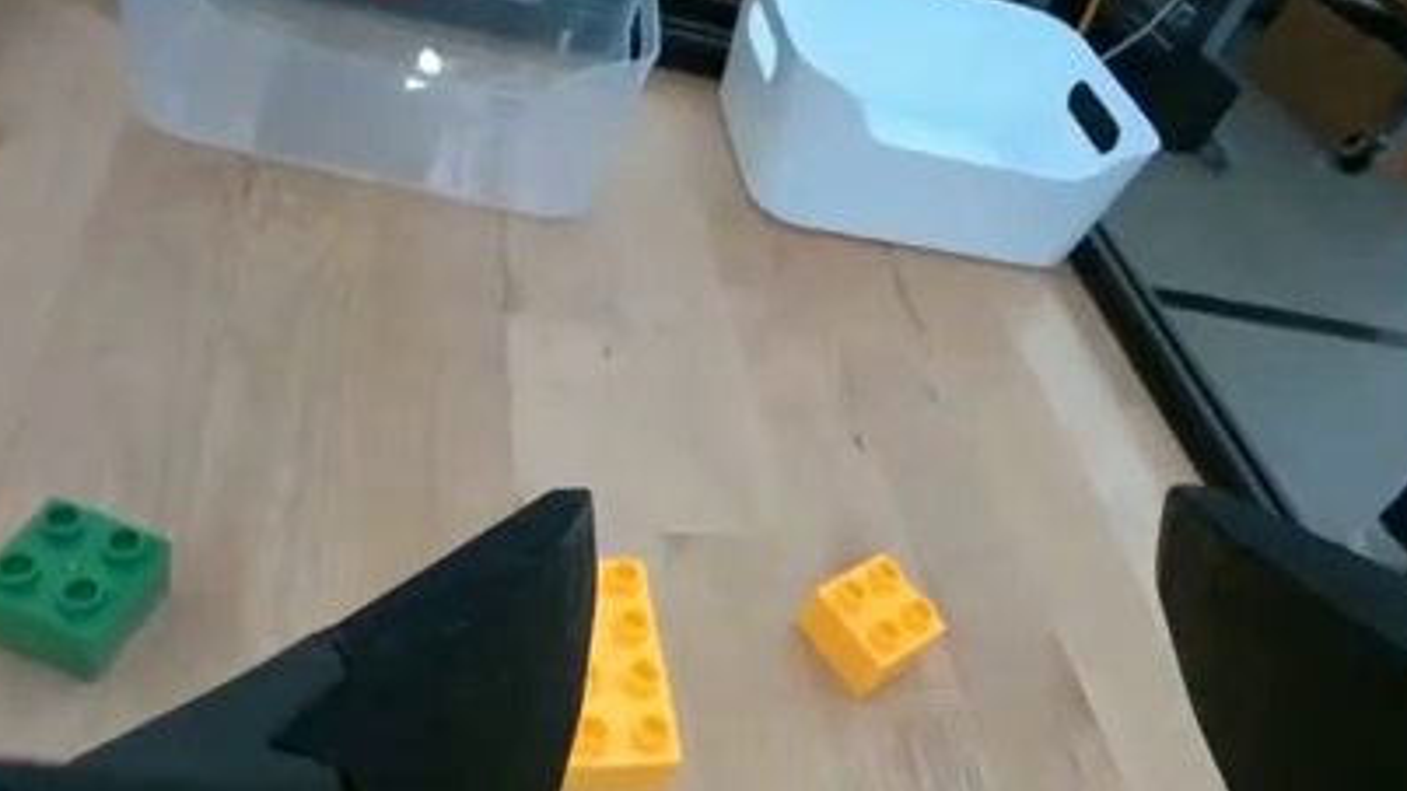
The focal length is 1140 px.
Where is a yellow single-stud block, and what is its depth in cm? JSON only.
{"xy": [873, 624], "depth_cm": 32.4}
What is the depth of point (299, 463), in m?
0.319
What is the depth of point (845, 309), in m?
0.467
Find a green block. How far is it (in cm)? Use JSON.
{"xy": [64, 593], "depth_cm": 24.9}
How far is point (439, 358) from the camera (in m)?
0.368
